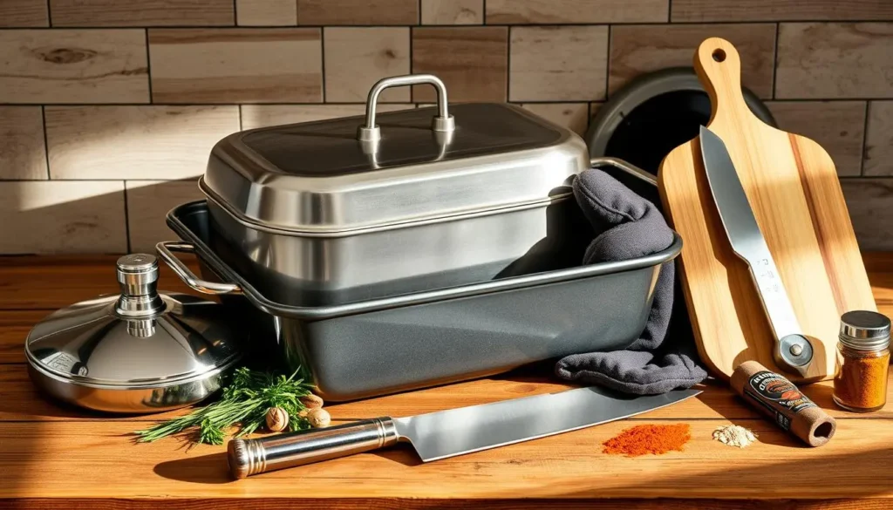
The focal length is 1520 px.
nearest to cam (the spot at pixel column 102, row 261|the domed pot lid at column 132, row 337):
domed pot lid at column 132, row 337
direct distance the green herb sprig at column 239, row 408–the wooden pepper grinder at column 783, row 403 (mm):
408
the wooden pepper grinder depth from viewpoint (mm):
1138
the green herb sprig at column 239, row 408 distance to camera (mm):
1147
